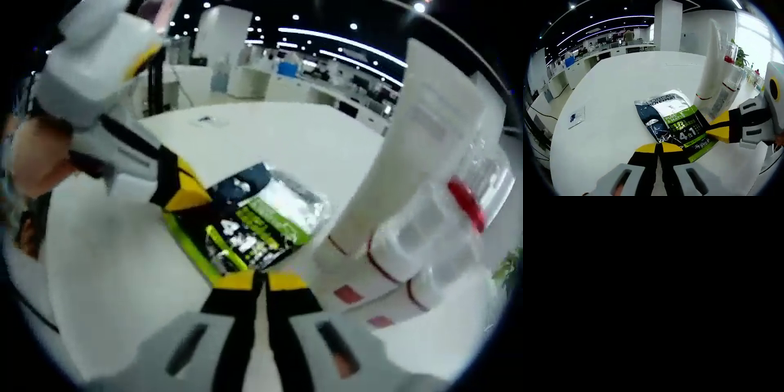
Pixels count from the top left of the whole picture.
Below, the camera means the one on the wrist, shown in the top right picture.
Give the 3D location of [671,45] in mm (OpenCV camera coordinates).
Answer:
(421, -1692, 2123)

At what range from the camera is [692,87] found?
0.821 feet

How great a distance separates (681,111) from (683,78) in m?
0.173

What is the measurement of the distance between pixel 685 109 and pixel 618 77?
266 millimetres

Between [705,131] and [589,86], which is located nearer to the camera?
[705,131]

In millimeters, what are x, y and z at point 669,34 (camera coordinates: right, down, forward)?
(347, -1963, 1855)

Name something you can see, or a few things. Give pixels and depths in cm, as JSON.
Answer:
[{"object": "sachet", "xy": [673, 121], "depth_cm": 15.2}]

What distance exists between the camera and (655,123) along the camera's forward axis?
147mm

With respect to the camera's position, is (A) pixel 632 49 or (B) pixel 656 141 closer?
(B) pixel 656 141

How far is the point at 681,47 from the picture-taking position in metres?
2.722

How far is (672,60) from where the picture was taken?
513 millimetres

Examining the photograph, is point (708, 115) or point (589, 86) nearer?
point (708, 115)

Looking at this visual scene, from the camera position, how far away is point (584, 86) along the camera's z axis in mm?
259

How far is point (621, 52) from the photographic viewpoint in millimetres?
1659

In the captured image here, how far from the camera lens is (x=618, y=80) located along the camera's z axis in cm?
27.6

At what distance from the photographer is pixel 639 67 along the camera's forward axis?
0.380 meters

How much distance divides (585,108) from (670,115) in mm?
218

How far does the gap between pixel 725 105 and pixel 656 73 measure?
26.3 centimetres
